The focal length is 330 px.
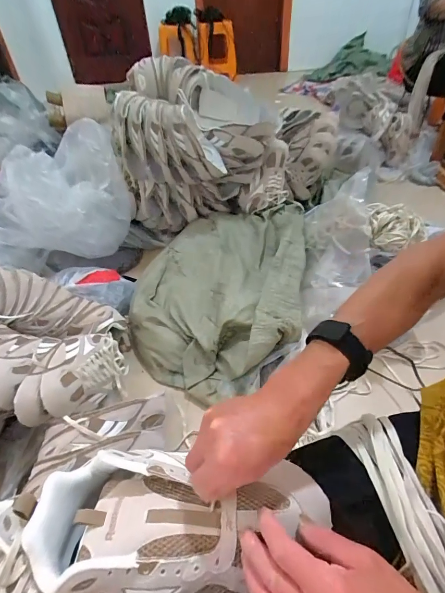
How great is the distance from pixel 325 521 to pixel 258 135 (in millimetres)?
986

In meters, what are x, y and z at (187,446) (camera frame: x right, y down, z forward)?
(-0.074, 0.316, 0.689)

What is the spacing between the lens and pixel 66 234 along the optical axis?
972 millimetres

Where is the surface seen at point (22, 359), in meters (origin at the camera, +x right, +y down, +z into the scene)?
(-0.395, 0.125, 0.648)

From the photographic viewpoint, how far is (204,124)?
1.022 m

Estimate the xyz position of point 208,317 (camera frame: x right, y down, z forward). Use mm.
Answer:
(-35, 52, 823)

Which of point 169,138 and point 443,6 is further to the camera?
point 443,6

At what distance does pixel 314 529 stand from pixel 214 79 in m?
1.120

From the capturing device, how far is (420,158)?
159.0 cm

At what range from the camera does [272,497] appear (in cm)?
28.2

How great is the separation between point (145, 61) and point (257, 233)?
61.9 cm

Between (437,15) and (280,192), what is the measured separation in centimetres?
130.4

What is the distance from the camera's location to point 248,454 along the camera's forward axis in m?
0.243

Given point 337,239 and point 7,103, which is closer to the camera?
point 337,239

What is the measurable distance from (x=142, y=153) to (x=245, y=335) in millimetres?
639

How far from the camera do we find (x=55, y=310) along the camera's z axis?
0.796m

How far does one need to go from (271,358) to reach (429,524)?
1.644ft

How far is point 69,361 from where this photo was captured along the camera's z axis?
68.2 cm

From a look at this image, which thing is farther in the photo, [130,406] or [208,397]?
[208,397]

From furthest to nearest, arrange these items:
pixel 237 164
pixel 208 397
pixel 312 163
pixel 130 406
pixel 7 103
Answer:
1. pixel 7 103
2. pixel 312 163
3. pixel 237 164
4. pixel 208 397
5. pixel 130 406

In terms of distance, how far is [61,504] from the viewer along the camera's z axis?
0.297m

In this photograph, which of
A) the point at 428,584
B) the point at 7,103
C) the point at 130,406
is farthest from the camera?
the point at 7,103

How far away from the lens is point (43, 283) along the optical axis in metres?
0.844
